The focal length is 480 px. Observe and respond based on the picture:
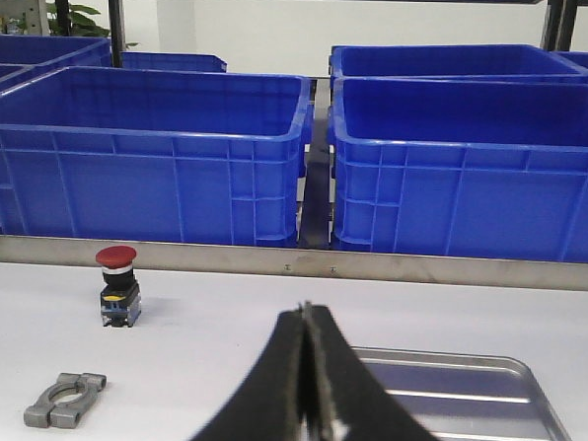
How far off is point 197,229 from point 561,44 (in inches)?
78.79

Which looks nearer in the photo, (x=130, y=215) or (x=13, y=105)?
(x=130, y=215)

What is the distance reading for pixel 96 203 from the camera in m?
0.605

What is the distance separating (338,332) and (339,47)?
3.515 feet

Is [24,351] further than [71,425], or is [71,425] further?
[24,351]

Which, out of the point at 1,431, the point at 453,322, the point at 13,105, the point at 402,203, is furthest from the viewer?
the point at 13,105

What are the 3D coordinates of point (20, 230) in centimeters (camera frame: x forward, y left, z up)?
(63.2, 35.2, -1.3)

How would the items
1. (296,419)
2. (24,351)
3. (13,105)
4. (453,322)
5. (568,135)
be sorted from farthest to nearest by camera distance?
(568,135) > (13,105) > (453,322) > (24,351) > (296,419)

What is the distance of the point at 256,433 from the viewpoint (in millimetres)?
68

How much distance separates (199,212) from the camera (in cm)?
60.0

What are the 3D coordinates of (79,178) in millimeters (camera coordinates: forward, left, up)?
(589, 258, 51)

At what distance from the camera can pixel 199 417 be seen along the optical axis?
0.386 metres

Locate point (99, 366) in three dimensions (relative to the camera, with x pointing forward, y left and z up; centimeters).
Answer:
(44.1, 17.4, -13.0)

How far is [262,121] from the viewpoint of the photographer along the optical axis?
845mm

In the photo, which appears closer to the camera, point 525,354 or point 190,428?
point 190,428

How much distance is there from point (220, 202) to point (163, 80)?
346 millimetres

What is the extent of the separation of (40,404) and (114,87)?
1.963 feet

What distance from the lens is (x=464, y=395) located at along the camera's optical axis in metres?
0.412

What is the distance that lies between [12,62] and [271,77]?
70.6cm

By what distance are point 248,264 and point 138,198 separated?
0.157 m

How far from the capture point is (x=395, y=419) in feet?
0.231

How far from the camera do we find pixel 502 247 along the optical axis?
1.946ft

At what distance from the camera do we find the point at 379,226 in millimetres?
591
